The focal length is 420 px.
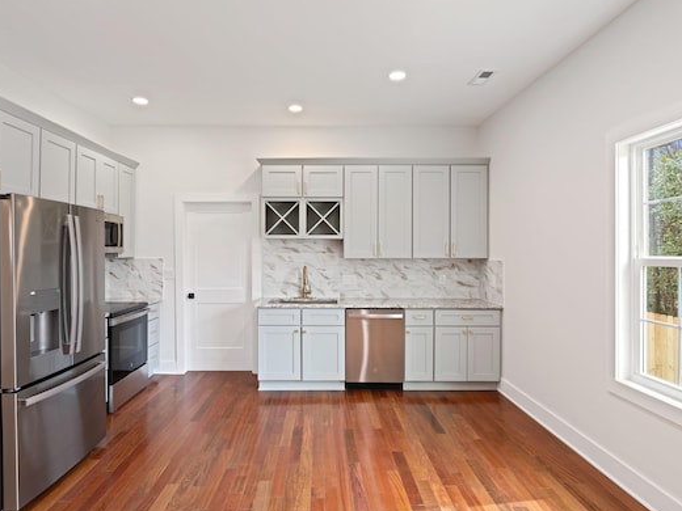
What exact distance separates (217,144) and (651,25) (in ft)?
12.9

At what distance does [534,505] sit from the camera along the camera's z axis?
2366 mm

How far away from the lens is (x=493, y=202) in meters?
4.46

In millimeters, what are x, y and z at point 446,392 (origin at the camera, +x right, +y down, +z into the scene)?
(1059, 1380, 4309)

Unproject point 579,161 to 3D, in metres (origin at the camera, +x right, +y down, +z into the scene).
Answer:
(1.64, -0.65, 2.97)

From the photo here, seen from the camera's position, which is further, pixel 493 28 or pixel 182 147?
pixel 182 147

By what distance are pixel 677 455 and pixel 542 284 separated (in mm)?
1504

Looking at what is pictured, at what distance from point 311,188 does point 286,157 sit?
1.38 feet

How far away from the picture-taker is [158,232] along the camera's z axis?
15.5ft

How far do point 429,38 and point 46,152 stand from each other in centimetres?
296

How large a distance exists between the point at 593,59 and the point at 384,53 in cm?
136

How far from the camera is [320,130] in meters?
4.78

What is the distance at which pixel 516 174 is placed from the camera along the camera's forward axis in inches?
155

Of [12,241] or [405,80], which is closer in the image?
[12,241]

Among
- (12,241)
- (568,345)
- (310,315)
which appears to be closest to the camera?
(12,241)

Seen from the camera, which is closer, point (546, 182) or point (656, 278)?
point (656, 278)

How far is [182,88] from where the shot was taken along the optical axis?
11.8 ft

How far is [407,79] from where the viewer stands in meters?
3.46

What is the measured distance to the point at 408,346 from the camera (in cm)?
428

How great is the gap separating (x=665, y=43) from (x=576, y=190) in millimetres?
1000

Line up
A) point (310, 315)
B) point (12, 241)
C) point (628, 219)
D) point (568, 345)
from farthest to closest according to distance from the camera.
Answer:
point (310, 315)
point (568, 345)
point (628, 219)
point (12, 241)

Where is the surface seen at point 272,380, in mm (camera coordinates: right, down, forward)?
(-695, 1254, 4223)

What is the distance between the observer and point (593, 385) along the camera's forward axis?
2.84m
